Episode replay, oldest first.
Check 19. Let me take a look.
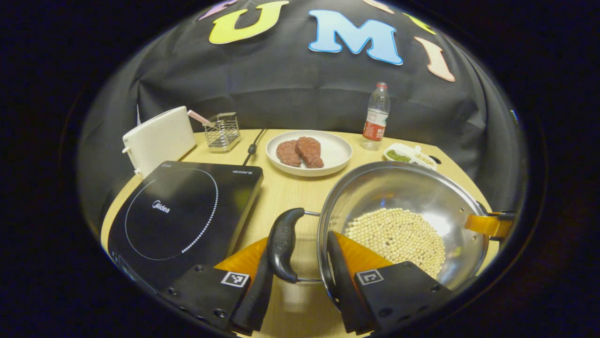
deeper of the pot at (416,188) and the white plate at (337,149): white plate
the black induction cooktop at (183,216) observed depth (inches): 5.8
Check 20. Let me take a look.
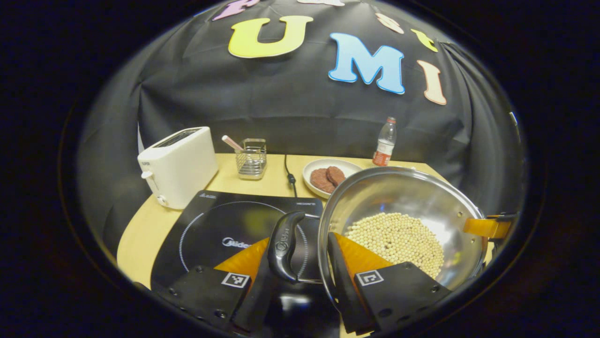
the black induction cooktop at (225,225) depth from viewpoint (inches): 8.6
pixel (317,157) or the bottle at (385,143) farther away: pixel (317,157)
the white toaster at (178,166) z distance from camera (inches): 10.1
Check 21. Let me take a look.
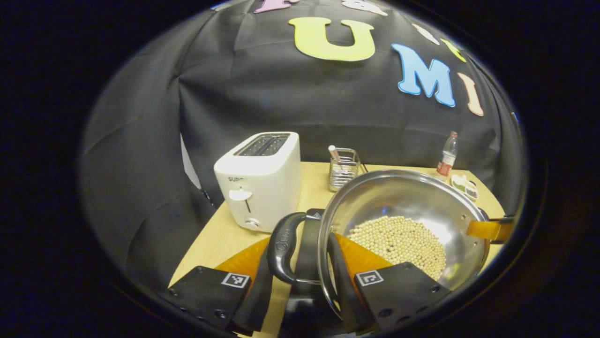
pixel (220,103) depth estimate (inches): 18.0
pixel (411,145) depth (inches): 19.8
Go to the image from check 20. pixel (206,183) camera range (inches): 15.3
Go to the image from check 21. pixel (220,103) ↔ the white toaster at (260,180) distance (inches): 18.4
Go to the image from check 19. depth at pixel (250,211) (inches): 9.1
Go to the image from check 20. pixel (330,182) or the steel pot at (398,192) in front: steel pot at (398,192)
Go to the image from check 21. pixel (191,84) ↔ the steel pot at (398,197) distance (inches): 30.8
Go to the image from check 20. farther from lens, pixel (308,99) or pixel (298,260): pixel (308,99)
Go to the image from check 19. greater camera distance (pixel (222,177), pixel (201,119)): pixel (201,119)
